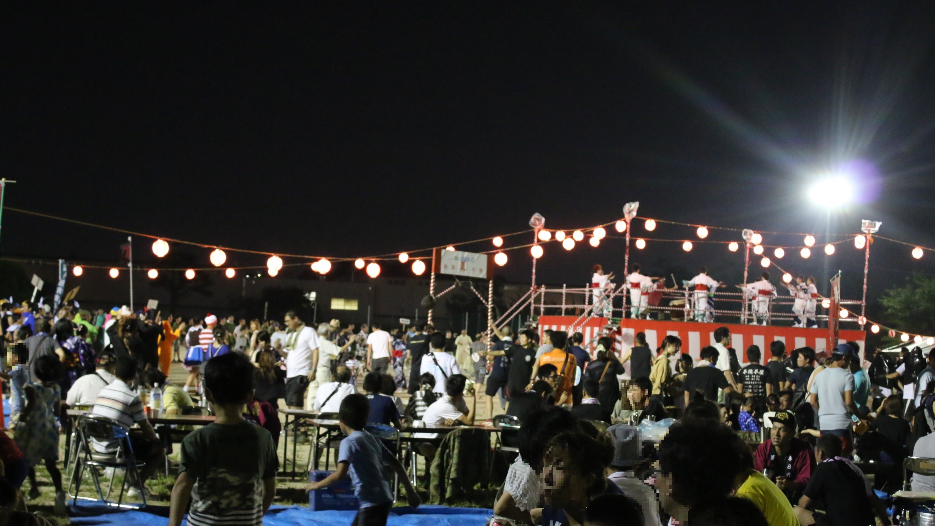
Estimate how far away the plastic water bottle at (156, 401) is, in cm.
1008.6
